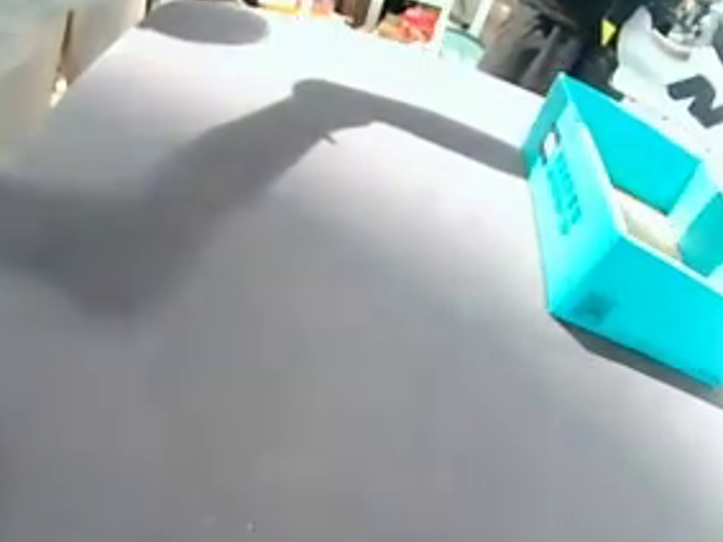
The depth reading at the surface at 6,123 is 906 mm.
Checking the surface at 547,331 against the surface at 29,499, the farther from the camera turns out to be the surface at 547,331.
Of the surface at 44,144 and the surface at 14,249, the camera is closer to the surface at 14,249.
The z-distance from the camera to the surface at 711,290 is 503 mm.
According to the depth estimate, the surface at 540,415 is 490 mm from the camera.
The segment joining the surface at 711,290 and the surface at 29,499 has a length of 671 mm.
